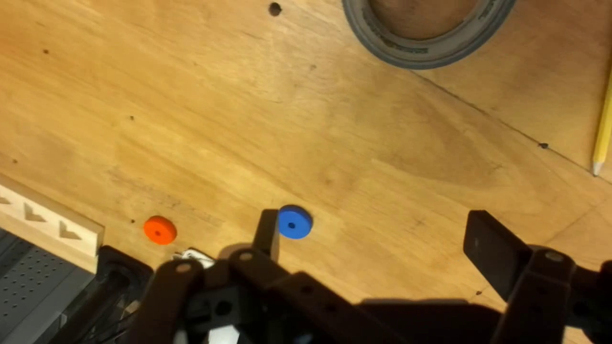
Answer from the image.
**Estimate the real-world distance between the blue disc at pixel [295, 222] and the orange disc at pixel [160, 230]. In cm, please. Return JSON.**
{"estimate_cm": 17.4}

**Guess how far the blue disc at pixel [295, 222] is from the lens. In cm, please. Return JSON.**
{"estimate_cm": 35.0}

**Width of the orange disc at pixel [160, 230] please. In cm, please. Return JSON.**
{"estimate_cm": 4.0}

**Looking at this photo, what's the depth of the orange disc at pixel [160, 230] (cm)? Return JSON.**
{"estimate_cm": 41.2}

